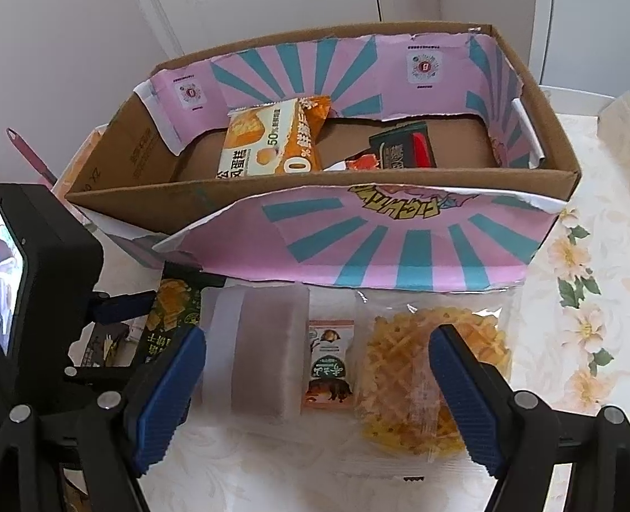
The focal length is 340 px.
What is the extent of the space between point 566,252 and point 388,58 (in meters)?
0.20

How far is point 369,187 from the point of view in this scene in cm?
14.3

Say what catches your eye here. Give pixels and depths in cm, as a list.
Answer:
- orange cake packet (272,136): 24.9 cm
- box (426,189): 13.9 cm
- white wrapped snack (261,356): 18.5 cm
- floral tablecloth (592,306): 17.6 cm
- dark packet (400,147): 23.1 cm
- small orange sachet (331,364): 19.7 cm

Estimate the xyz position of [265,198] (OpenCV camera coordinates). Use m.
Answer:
(-0.023, -0.026, 0.155)

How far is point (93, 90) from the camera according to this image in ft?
2.58

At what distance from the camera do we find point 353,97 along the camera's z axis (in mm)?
275

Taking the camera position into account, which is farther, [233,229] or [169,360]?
[233,229]

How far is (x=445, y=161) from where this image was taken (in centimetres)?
25.8

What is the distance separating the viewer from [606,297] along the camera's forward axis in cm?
17.5

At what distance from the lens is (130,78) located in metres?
0.93

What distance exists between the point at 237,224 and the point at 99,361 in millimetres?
177

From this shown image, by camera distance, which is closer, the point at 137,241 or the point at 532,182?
the point at 532,182

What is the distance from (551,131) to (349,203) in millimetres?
115

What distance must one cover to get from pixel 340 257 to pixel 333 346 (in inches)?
2.17

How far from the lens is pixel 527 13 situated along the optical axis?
221 millimetres

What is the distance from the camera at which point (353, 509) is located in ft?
0.50

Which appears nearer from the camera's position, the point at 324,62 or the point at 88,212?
the point at 88,212

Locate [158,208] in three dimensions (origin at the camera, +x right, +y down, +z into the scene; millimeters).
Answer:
(-91, -27, 183)
